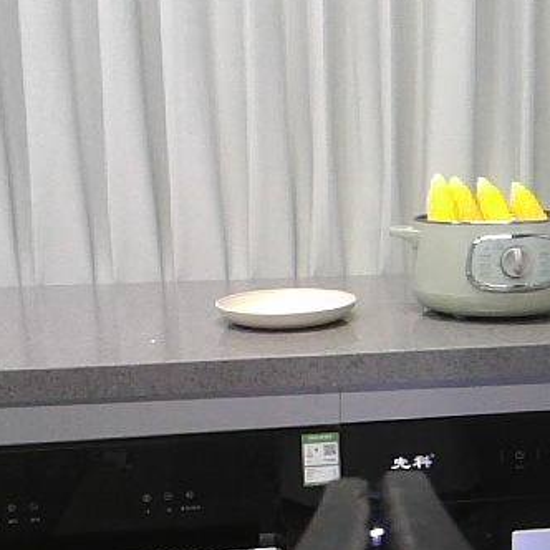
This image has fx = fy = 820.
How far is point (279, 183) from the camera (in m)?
1.518
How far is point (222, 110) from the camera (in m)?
1.494
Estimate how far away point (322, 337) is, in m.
1.029
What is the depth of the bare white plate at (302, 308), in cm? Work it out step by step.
True span ≈ 17.6 cm
Opposite edges: (217, 308), (350, 308)
Span in pixels = 350 - 217 = 133 px
Distance from the camera = focal length × true span / span in pixels = 820 × 17.6 / 133 = 108.5 cm
